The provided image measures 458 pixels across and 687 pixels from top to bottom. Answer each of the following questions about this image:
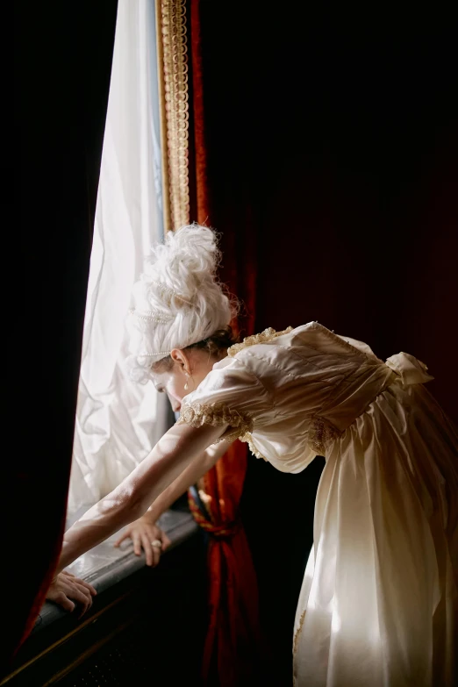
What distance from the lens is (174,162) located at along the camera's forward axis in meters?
1.50

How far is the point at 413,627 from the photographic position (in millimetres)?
1033

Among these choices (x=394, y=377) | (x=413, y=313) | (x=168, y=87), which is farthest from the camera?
(x=413, y=313)

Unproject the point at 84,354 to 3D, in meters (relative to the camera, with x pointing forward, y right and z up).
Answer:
(1.37, -0.37, -0.03)

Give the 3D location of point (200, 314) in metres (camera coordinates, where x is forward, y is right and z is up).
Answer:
(1.26, -0.07, 0.07)

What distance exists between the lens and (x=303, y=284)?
2.00 m

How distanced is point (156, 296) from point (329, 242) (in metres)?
0.98

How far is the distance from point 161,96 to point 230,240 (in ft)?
1.49

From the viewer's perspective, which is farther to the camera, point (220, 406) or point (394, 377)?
point (394, 377)

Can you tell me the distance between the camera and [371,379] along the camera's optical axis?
1186mm

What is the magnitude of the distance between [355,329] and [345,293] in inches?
5.8

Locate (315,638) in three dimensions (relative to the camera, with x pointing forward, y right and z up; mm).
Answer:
(1112, 182, -620)

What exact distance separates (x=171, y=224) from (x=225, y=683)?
132 centimetres

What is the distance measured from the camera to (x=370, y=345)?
2.09 meters

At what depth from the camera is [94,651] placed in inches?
47.4

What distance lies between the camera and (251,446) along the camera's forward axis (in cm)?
136

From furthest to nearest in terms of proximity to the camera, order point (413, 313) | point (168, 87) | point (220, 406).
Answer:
point (413, 313) → point (168, 87) → point (220, 406)

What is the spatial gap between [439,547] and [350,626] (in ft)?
0.80

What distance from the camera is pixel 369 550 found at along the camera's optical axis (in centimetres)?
109

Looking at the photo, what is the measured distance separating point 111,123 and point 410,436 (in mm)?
1097

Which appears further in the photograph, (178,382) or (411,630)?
(178,382)

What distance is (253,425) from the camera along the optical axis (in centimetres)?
110

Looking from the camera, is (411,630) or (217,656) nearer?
(411,630)
